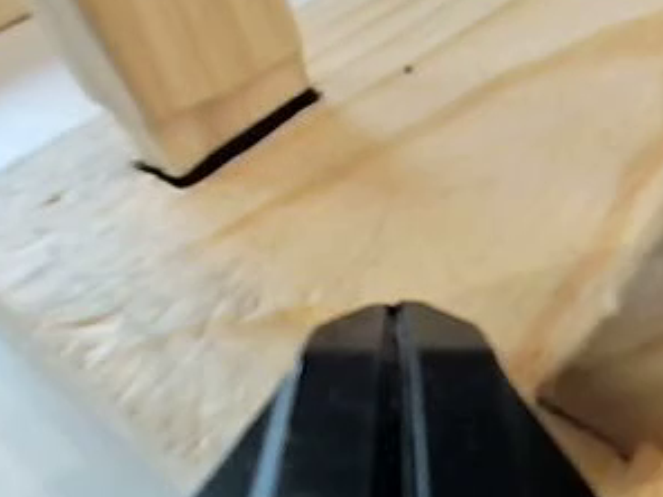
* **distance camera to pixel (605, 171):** 12.7cm
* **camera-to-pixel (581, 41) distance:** 15.8cm
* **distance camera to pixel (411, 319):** 9.1cm
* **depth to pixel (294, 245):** 12.3cm
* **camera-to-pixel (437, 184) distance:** 13.0cm
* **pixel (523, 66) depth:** 15.4cm
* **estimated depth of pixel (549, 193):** 12.5cm
